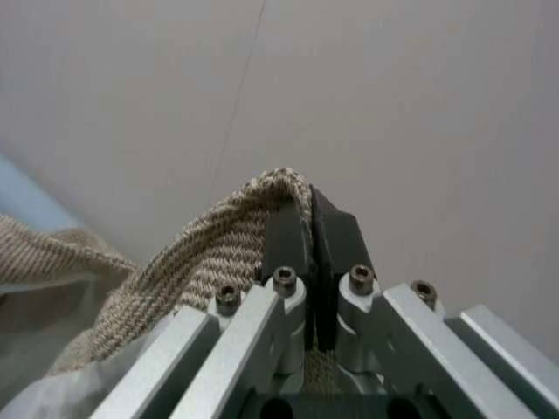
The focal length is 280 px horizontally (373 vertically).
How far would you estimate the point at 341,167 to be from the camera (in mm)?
551

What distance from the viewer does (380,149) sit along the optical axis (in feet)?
1.728

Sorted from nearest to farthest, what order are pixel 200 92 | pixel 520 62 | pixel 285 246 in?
pixel 285 246 → pixel 520 62 → pixel 200 92

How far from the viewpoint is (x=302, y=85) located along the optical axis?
57.4 centimetres

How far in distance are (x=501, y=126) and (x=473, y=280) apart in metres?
0.196

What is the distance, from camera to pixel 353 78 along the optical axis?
0.541 m

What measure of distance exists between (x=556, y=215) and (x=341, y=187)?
1.081 ft

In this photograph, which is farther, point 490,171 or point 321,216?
point 490,171

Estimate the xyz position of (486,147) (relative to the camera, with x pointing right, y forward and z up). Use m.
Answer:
(0.349, 0.467, 0.079)

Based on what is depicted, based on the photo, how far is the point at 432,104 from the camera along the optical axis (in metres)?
0.495

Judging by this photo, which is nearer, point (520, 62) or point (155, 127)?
point (520, 62)

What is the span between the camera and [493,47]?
46.1 cm

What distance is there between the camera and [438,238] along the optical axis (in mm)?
493

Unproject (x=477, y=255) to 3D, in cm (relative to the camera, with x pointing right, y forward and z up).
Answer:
(33.7, 47.1, -5.6)

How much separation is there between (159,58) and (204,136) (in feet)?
0.628

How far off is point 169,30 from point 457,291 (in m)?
0.730

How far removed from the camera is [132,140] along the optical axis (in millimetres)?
713

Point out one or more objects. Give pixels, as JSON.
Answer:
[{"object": "knit fabric", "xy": [229, 250]}]
